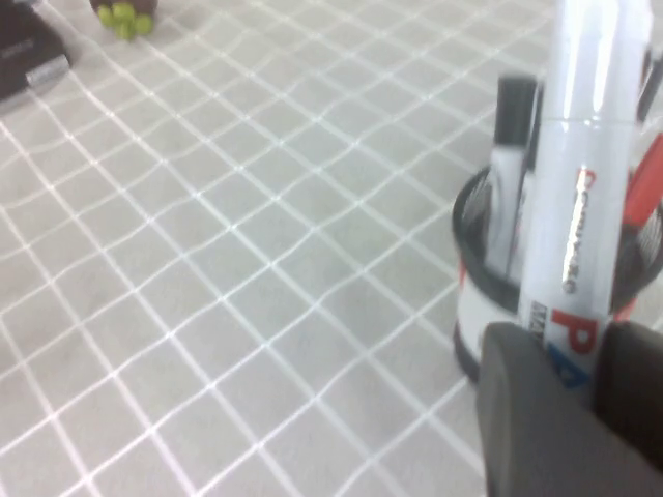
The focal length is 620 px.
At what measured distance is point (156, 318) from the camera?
326 mm

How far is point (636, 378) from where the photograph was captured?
0.320ft

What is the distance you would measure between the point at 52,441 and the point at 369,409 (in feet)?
0.474

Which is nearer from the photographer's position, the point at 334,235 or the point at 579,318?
the point at 579,318

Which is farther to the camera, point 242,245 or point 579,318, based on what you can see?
point 242,245

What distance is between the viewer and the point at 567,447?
7.3cm

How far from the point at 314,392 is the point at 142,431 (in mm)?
79

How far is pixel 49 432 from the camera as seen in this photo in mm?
290

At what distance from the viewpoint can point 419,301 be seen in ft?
1.025

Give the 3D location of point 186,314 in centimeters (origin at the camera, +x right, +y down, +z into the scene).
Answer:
(-7.1, 3.1, 32.5)

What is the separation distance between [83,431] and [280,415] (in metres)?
0.091

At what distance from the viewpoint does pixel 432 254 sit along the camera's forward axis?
1.090ft

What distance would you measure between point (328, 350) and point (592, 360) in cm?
19.8

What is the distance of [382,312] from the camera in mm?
311

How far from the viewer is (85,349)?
0.319m

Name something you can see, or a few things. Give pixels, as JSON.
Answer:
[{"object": "pen", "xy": [585, 238]}]

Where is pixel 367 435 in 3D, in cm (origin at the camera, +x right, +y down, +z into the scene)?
(1.9, 7.7, 26.9)

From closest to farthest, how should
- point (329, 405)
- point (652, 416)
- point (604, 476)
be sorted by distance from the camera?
point (604, 476) < point (652, 416) < point (329, 405)
